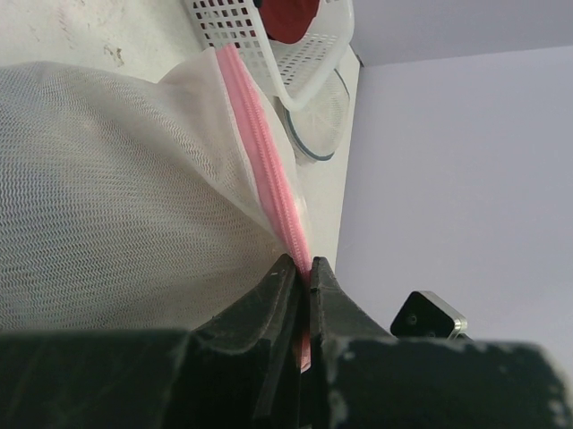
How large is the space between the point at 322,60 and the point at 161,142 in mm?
393

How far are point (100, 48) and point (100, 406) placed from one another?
1.237 feet

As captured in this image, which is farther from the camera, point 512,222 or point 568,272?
point 512,222

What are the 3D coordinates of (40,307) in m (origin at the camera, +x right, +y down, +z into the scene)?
(-0.098, 0.038, 0.163)

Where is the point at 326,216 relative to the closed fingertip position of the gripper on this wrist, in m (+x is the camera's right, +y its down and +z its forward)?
(0.074, -0.014, 0.629)

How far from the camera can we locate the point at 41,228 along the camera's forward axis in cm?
16.3

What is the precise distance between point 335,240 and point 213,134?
26.96 inches

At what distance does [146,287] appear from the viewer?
0.166 meters

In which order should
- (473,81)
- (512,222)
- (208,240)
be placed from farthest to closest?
(473,81) > (512,222) > (208,240)

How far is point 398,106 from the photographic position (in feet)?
2.946

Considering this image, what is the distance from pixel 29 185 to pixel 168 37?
0.294 meters

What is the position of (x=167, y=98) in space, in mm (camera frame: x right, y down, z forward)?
(-50, -49, 170)

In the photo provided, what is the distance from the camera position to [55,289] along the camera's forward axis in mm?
162

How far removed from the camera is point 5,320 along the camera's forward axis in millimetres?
163

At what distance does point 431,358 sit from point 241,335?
0.050 meters

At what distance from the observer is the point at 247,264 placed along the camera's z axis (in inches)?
6.56

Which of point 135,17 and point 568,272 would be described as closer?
point 135,17

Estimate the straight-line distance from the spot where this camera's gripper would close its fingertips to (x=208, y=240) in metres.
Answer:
0.045

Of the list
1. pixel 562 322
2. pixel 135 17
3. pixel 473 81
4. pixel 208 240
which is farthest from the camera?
pixel 473 81

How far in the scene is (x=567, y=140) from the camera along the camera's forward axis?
712mm

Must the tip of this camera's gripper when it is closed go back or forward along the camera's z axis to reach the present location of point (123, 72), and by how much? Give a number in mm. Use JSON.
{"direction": "forward", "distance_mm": 214}

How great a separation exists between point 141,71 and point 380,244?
0.613 m

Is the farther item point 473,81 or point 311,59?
point 473,81

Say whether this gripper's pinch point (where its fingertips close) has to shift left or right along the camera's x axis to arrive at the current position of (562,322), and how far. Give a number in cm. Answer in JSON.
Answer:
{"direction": "right", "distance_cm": 49.1}

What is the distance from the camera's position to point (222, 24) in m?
0.397

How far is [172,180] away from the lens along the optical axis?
169 millimetres

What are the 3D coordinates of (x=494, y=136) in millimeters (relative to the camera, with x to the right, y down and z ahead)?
(439, -165, 779)
